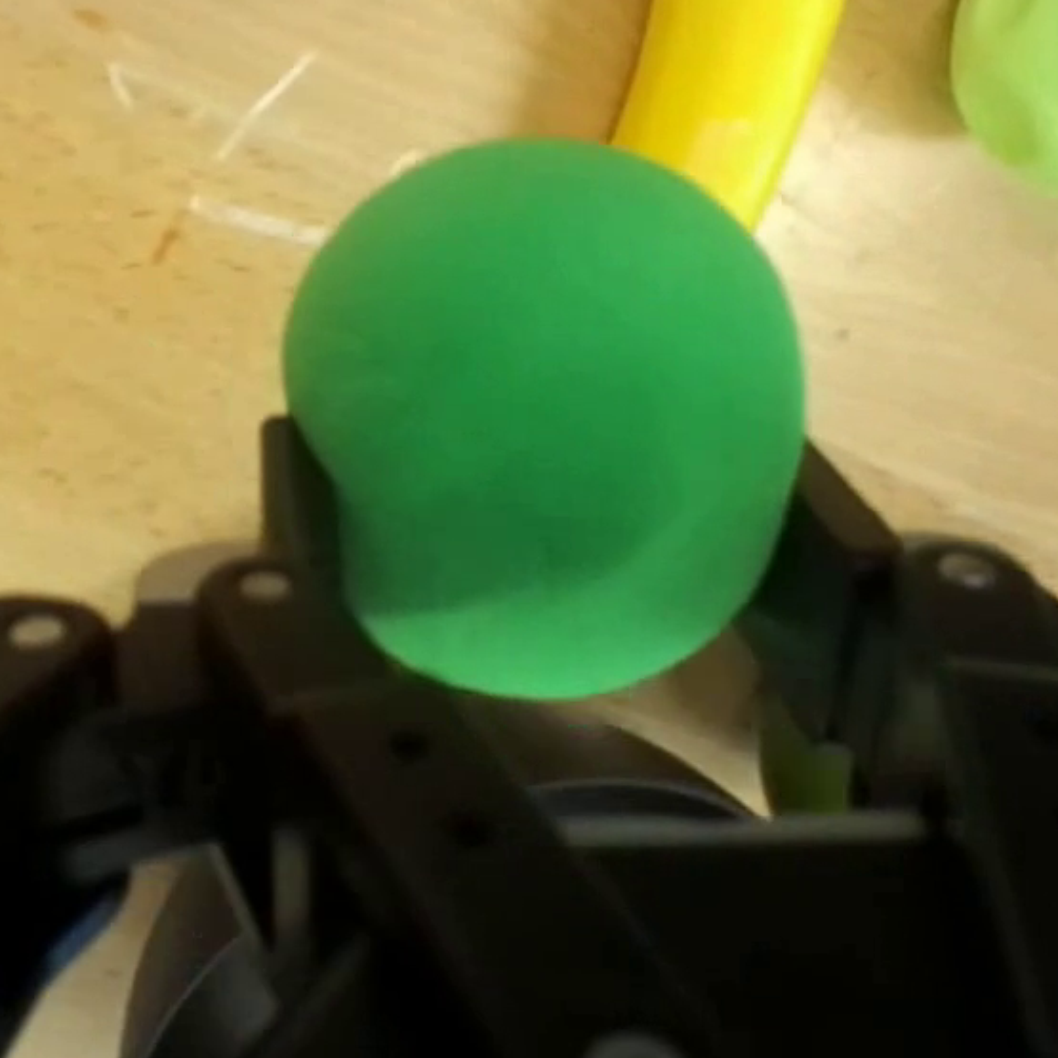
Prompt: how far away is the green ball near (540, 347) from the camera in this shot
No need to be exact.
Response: It's about 0.14 metres away.

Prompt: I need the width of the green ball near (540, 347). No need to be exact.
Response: I'd estimate 0.05 metres.

